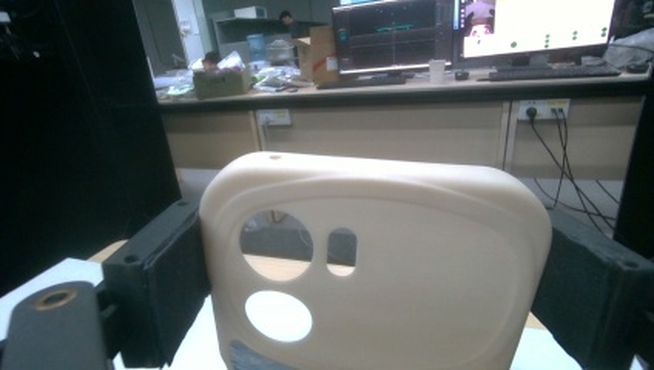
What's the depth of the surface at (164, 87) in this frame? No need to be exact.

7 feet

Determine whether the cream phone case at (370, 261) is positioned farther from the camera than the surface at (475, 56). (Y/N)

N

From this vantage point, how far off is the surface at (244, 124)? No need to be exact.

6 feet

